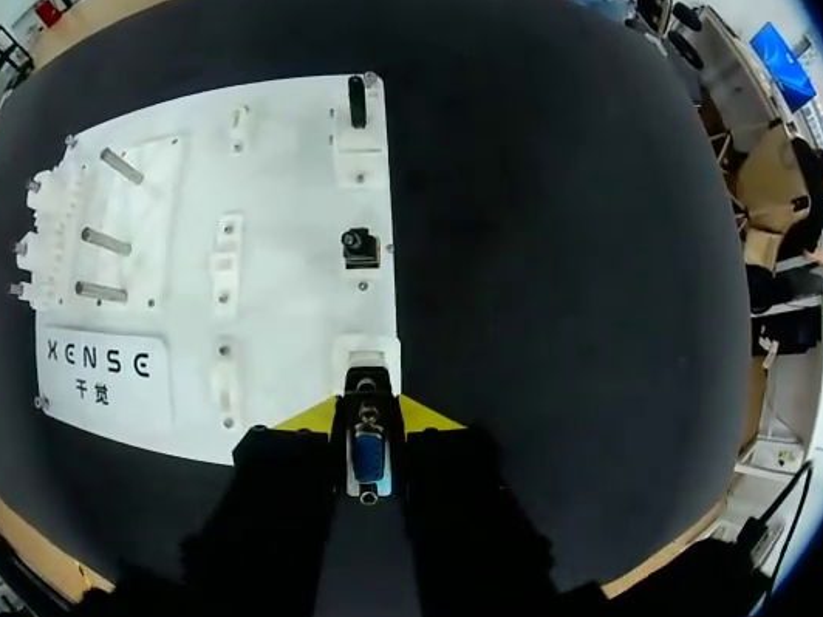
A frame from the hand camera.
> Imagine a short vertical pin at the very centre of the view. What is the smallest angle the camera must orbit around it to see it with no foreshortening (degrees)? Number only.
81
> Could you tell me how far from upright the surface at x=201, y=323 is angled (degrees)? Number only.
89
